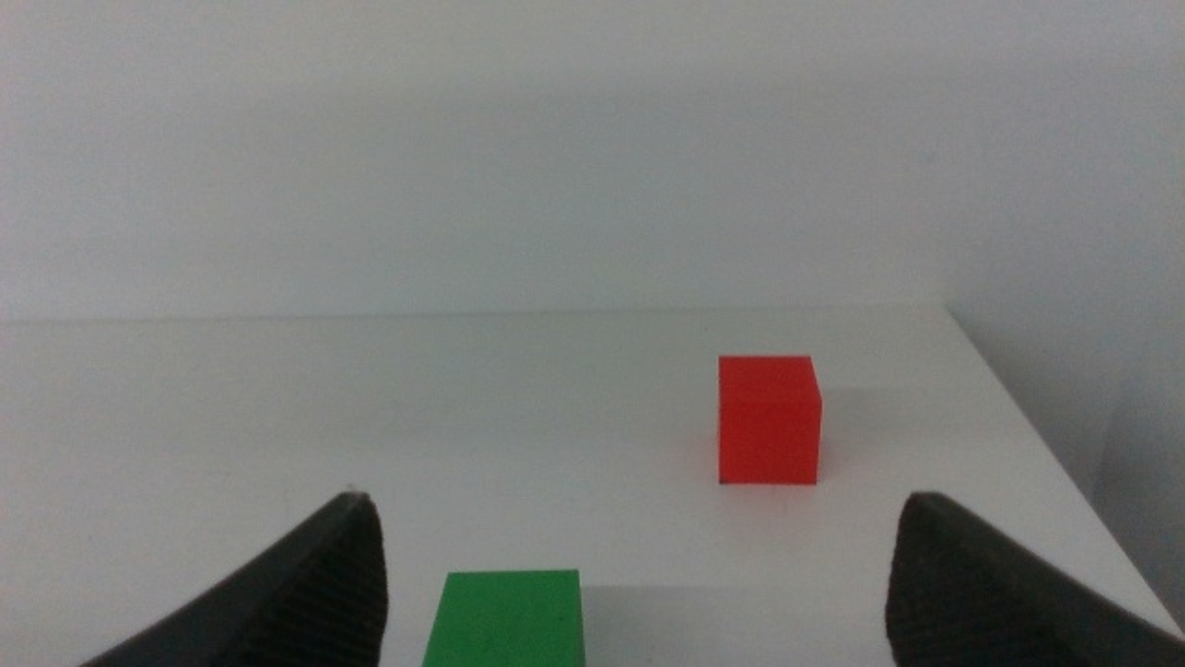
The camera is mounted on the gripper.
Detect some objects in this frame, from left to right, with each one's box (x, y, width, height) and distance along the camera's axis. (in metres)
green cube: [422, 571, 163, 96], 0.292 m
red cube: [718, 356, 104, 128], 0.417 m

